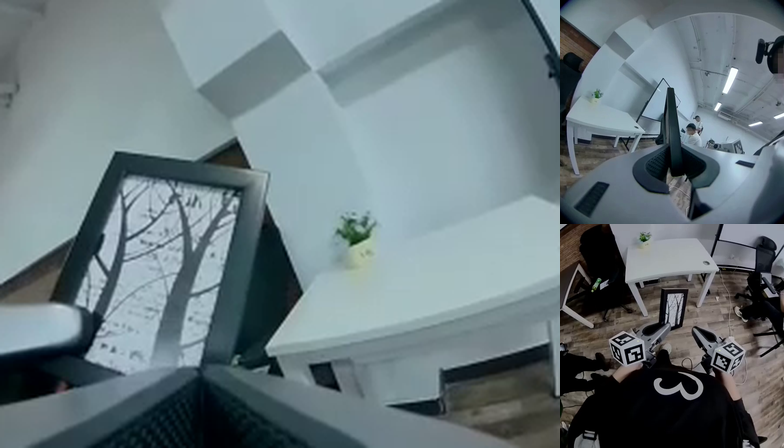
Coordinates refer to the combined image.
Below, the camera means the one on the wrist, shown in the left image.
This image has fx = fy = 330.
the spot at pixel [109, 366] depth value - 150 millimetres.
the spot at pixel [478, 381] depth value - 1279 millimetres.
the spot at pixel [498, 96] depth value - 1129 millimetres.
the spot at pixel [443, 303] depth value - 639 millimetres.
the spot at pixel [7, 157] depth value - 2273 millimetres.
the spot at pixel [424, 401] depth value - 1261 millimetres.
